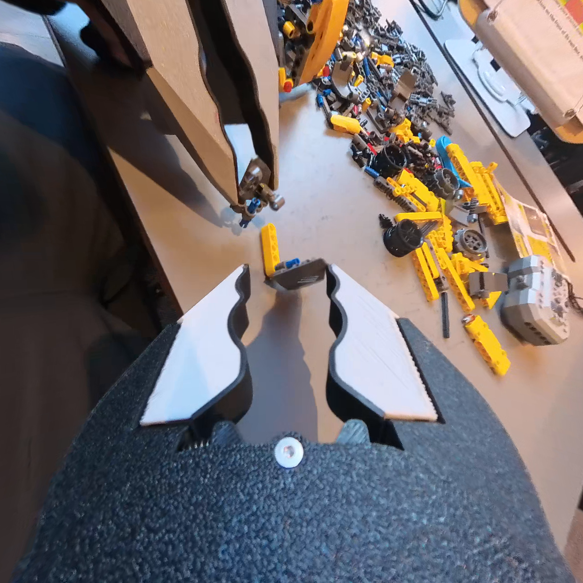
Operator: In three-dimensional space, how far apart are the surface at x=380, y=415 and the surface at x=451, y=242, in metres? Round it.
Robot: 0.27 m.
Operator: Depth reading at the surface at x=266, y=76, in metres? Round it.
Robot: 0.13 m.
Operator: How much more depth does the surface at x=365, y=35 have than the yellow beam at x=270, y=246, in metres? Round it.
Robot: 0.18 m.
